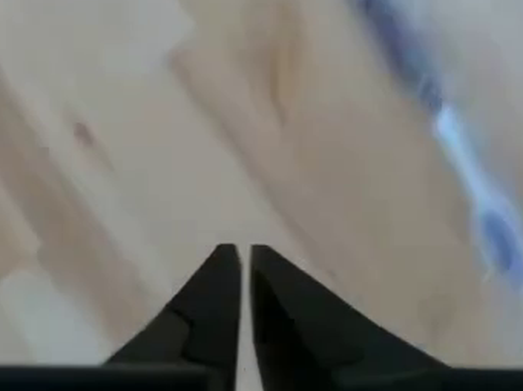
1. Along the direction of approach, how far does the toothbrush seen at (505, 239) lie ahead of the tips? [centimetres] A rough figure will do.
6 centimeters
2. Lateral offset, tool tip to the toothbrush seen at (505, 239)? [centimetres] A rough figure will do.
10 centimeters to the right
